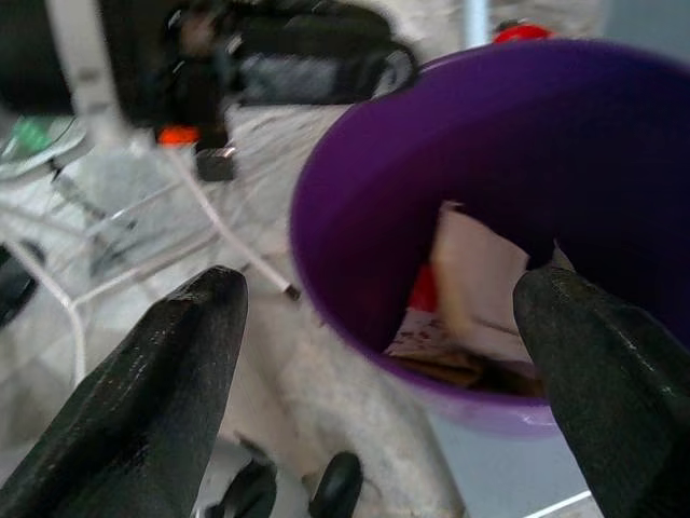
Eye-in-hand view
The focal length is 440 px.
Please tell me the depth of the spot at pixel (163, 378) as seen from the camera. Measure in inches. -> 2.5 inches
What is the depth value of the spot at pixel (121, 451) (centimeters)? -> 5.5 centimeters
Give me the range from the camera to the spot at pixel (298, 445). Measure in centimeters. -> 82.2 centimeters
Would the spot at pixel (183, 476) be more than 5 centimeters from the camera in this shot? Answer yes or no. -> Yes
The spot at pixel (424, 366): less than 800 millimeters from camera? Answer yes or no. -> Yes
